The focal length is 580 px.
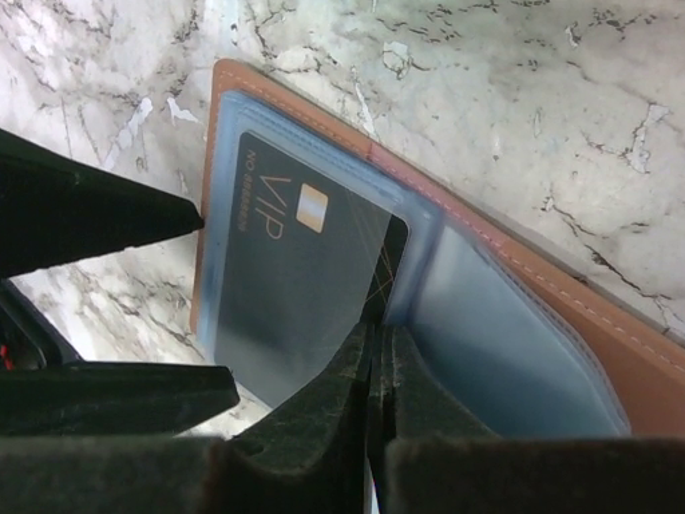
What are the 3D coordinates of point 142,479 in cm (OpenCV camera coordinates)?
(-1.1, 1.2, 3.4)

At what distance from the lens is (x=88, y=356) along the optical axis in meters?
0.344

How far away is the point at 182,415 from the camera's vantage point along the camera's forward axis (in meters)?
0.154

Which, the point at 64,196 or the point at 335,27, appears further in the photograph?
the point at 64,196

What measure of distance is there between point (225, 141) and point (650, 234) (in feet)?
0.406

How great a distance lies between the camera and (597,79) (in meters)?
0.100

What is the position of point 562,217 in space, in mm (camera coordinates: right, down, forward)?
(44, -8, 112)

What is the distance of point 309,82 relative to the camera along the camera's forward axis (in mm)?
154

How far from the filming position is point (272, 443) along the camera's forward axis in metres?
0.075

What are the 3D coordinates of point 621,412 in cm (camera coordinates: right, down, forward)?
(5.6, 3.1, 11.1)

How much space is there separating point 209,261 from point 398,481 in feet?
0.577

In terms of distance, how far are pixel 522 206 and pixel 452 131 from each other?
0.023 m

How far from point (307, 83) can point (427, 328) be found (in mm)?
71

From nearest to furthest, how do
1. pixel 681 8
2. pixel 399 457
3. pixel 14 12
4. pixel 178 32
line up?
pixel 399 457 → pixel 681 8 → pixel 178 32 → pixel 14 12

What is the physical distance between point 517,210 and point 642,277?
0.029 m

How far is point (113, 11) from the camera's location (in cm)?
21.6

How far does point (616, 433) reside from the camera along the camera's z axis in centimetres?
11.1

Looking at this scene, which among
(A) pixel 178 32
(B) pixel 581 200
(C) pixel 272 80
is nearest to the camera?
(B) pixel 581 200

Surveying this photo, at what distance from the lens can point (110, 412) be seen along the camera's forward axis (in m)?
0.139

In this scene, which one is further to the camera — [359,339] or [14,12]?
[14,12]

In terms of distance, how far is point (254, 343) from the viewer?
19.1 centimetres

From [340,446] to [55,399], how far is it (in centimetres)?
8.1

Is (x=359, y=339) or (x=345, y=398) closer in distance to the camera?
(x=345, y=398)
